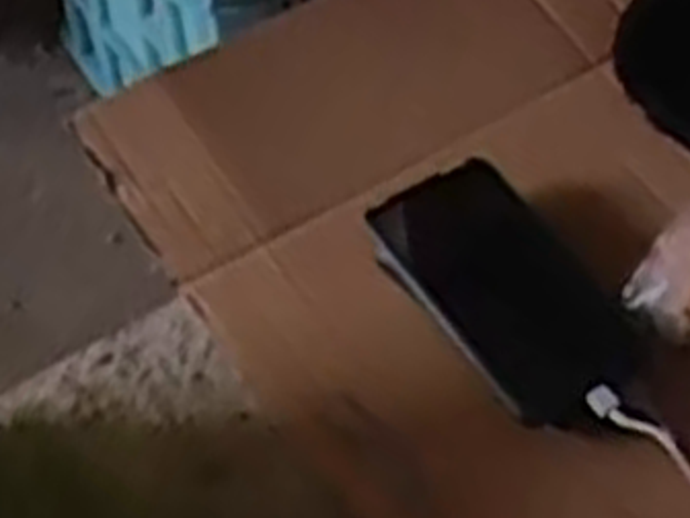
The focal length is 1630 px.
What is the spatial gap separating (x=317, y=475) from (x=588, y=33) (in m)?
0.341

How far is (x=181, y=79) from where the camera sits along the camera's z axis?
1007 mm

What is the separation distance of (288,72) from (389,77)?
6.3cm

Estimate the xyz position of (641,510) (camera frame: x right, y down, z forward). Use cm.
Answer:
(14.1, 11.9, 76.3)

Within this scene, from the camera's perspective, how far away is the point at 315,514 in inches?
31.16

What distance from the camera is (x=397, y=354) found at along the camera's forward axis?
835 mm

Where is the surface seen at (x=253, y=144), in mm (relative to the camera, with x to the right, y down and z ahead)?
(-56, -71, 1023)

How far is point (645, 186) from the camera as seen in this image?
36.31 inches

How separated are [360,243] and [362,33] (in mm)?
192

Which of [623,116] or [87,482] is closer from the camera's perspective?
[87,482]

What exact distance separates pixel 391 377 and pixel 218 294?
0.115 metres

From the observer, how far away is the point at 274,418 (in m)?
0.833

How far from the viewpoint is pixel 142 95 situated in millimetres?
964

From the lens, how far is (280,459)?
2.675ft

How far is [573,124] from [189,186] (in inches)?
8.83

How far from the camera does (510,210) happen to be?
88.6 centimetres

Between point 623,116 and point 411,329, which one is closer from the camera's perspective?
point 411,329

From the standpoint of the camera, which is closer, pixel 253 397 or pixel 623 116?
pixel 253 397

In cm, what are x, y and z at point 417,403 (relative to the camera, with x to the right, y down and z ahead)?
(3.7, 7.3, 81.7)

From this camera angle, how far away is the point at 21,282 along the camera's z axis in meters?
1.247
